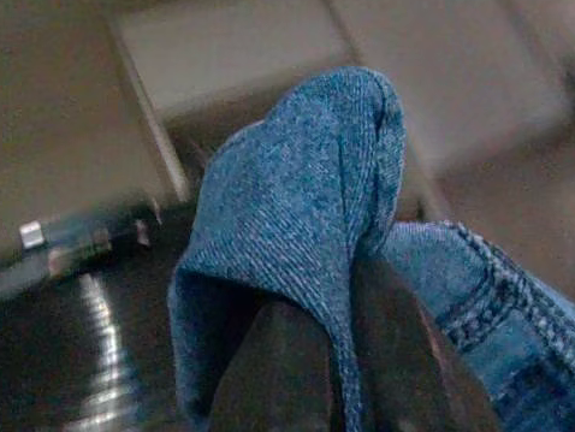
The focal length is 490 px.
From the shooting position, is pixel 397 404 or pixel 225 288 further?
pixel 225 288

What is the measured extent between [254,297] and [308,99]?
43 millimetres

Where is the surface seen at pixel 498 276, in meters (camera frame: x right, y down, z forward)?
(0.048, 0.014, 0.110)

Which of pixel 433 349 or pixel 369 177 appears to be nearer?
pixel 433 349

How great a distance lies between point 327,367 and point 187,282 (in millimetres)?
34

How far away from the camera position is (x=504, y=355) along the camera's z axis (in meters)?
0.112

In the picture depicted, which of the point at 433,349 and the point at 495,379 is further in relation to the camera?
the point at 495,379

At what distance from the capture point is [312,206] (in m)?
0.085

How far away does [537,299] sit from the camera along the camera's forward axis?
4.34 inches

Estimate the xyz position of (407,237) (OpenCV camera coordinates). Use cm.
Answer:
(2.8, 0.5, 11.4)

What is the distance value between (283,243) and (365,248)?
0.064ft

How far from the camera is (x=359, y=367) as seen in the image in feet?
0.218

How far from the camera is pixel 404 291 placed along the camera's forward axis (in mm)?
75

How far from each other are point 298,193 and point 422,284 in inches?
1.68

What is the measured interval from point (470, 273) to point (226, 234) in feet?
0.195

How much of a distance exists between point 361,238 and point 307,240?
1.7 centimetres

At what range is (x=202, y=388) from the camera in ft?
0.312

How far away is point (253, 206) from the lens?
87 mm

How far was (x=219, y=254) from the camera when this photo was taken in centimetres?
8.3

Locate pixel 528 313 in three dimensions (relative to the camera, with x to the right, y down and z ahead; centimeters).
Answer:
(5.5, 2.2, 11.0)

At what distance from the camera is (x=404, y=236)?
11.4 centimetres
